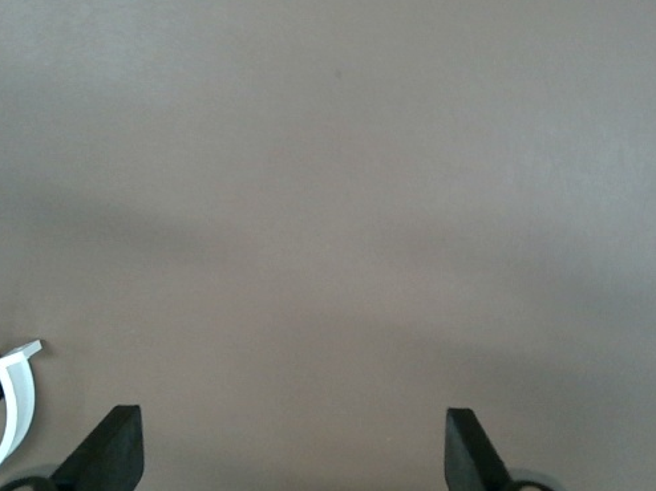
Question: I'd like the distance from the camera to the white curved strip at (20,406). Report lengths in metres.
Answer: Estimated at 0.392 m.

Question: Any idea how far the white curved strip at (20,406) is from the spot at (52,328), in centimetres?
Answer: 6.4 cm

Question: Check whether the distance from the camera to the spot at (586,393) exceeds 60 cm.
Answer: no

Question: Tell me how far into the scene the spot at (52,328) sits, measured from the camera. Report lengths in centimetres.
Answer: About 39.5 cm.

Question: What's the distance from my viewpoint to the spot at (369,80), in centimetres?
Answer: The camera is 35.7 cm from the spot at (369,80).

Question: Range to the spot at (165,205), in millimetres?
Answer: About 375 mm from the camera.

